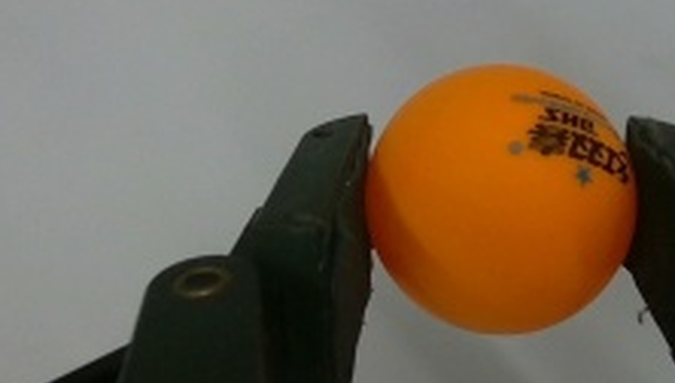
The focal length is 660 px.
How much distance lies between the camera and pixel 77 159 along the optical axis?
0.607ft

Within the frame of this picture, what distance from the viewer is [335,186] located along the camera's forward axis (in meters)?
0.076

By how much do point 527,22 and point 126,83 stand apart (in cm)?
11.3

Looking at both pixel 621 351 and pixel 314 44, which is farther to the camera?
pixel 314 44

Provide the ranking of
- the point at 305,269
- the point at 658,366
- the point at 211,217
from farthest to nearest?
1. the point at 211,217
2. the point at 658,366
3. the point at 305,269

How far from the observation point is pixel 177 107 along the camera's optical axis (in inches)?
7.32

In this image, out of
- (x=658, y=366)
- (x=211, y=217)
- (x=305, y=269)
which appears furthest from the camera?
(x=211, y=217)

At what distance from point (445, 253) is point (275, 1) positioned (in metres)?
0.135

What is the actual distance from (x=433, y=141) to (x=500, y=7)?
125mm

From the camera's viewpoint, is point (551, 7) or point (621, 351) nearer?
point (621, 351)

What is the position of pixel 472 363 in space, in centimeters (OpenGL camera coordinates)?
(3.3, -4.1, -16.1)

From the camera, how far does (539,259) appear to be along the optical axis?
0.234 ft

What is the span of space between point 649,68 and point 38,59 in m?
0.171

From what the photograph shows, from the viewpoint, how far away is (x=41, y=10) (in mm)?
198

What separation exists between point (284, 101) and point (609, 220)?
0.123 meters

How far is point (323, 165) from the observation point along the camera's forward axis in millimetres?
81

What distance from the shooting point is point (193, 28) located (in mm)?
192

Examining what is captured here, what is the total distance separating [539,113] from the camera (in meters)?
0.070

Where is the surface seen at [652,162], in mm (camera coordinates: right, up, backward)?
(38, 3, -76)

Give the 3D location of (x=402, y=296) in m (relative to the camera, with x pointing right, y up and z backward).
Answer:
(0.017, -0.026, -0.167)

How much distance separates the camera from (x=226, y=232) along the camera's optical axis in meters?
0.176
